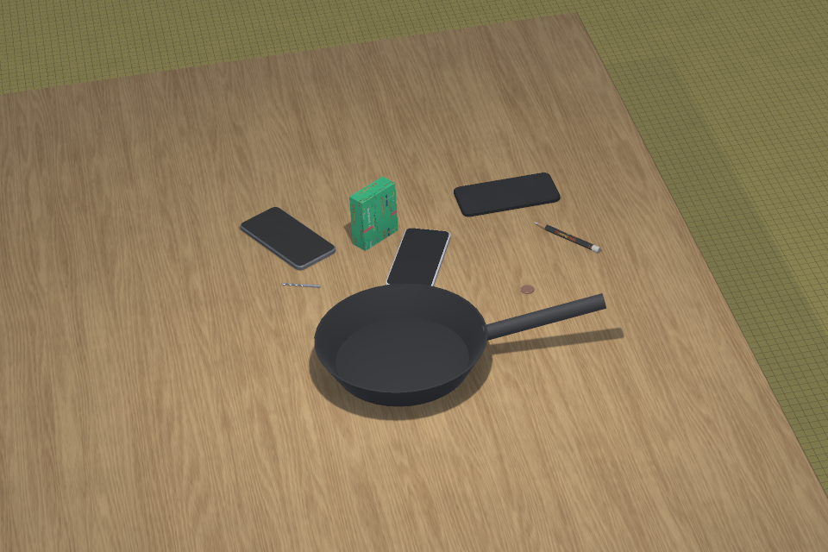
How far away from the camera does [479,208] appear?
3331 millimetres

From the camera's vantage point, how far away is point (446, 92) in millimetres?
3609

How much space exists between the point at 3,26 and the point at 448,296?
8.123 ft

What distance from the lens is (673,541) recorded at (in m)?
2.76

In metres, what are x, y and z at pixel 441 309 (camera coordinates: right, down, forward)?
(0.038, 0.047, 3.117)

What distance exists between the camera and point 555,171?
3.42m

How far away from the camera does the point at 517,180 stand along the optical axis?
3.38 meters

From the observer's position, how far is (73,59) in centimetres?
513.3

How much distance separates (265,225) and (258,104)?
352 mm

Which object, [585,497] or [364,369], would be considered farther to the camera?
[364,369]

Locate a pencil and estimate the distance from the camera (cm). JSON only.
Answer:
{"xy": [570, 237], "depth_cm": 326.2}

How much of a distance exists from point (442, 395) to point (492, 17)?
92.22 inches

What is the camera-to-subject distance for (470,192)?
336.5 centimetres

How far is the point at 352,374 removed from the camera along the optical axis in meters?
3.04

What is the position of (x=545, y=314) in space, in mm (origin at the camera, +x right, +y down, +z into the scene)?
(181, 53, 3038)

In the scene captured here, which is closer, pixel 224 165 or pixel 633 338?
pixel 633 338

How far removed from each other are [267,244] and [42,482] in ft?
1.86

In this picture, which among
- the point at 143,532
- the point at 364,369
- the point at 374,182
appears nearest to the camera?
the point at 143,532
